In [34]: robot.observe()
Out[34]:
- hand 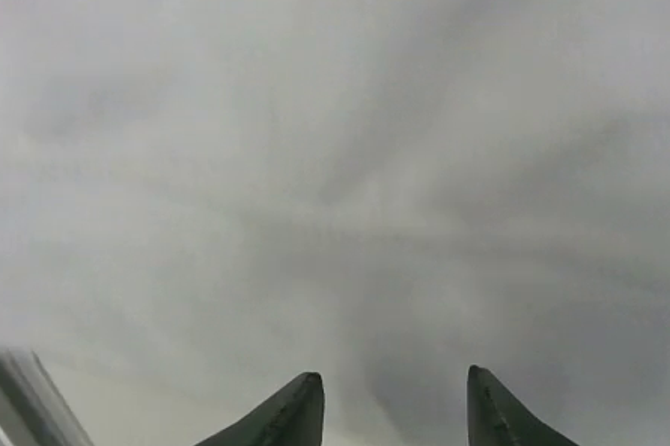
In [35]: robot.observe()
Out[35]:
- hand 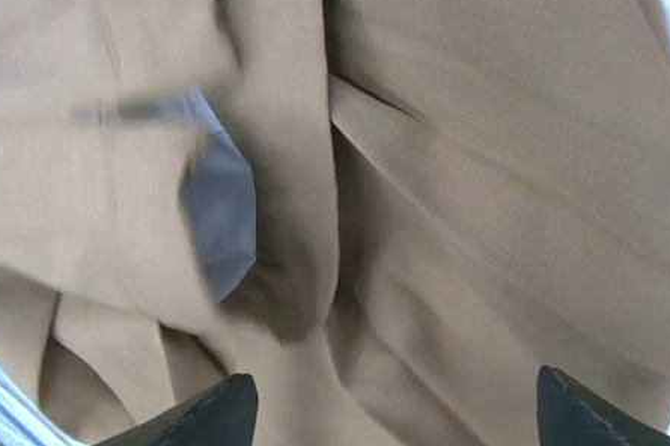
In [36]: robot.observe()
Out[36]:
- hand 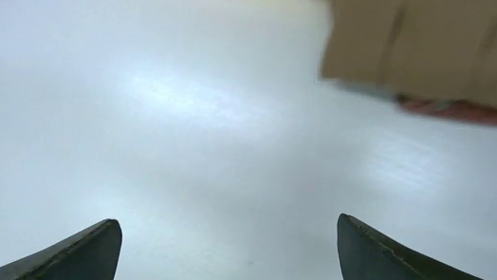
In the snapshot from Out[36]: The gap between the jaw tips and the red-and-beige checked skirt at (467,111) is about twenty-two centimetres.
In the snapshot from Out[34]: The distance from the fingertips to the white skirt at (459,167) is six centimetres.
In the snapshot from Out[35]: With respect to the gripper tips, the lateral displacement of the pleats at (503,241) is three centimetres to the right.
